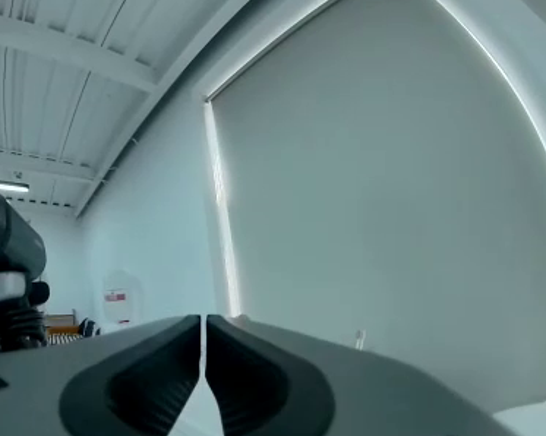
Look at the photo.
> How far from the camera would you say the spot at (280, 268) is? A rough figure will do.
1.2 m
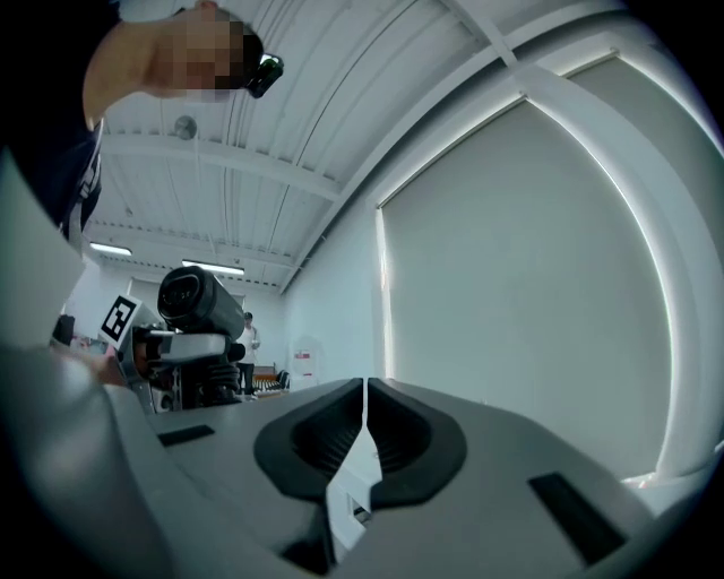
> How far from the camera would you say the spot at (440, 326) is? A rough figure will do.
1.0 m
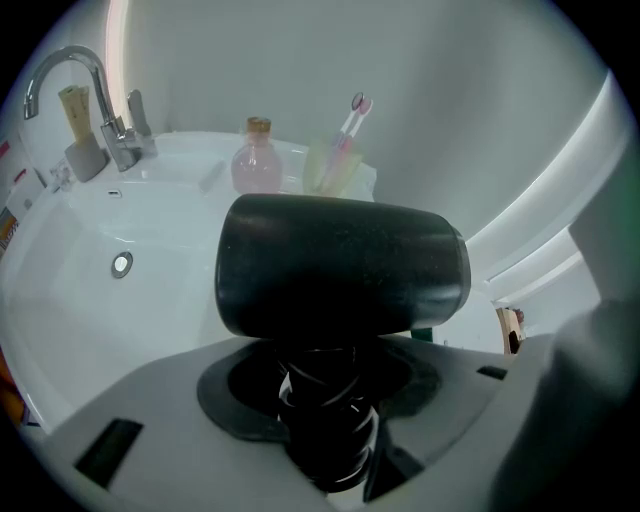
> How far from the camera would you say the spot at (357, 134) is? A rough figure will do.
0.3 m
